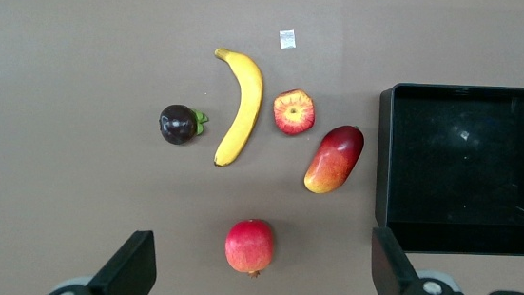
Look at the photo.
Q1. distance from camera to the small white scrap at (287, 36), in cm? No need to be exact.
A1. Roughly 61 centimetres.

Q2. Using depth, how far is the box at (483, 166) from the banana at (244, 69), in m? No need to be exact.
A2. Just about 0.43 metres.

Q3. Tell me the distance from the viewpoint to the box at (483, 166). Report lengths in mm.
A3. Somewhere near 616 millimetres.

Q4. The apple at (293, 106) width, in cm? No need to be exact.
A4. Looks like 6 centimetres.

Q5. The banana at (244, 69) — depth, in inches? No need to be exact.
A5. That's 23 inches.

